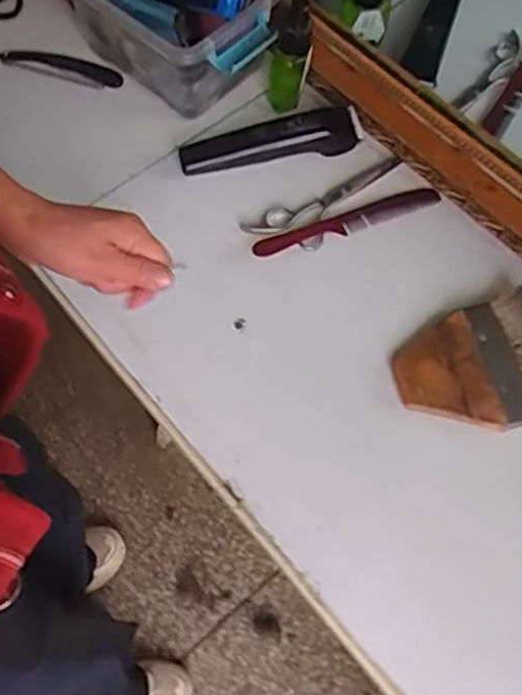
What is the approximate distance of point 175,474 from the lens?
50.48 inches

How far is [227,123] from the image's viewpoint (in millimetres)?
709

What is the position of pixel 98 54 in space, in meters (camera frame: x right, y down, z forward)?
(-0.171, -0.308, 0.729)

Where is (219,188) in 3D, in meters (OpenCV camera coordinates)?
(-0.039, -0.150, 0.662)

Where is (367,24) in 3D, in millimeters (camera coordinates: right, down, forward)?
(106, -322, 693)

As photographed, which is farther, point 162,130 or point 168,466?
point 168,466

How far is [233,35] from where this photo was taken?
64.1 cm

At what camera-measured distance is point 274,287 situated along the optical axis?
2.042 ft

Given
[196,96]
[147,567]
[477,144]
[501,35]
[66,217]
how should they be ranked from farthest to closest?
[147,567] > [501,35] > [196,96] > [477,144] > [66,217]

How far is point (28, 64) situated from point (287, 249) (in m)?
0.348

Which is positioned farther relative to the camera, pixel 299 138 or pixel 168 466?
pixel 168 466

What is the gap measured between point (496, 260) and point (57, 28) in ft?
1.746

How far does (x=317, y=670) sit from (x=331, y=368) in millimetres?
764

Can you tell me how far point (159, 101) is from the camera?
2.323ft

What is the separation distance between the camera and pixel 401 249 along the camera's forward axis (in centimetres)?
63.9

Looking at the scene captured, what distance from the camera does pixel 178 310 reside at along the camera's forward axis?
60.8 cm

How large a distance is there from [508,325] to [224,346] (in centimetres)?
23.7

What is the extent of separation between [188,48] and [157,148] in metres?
0.111

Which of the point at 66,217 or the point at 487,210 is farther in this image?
the point at 487,210

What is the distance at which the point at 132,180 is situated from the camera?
662 mm

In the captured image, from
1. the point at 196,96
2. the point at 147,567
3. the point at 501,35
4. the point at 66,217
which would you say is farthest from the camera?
the point at 147,567

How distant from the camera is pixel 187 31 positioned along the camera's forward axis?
635 mm

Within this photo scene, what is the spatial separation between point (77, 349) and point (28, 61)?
0.698 m
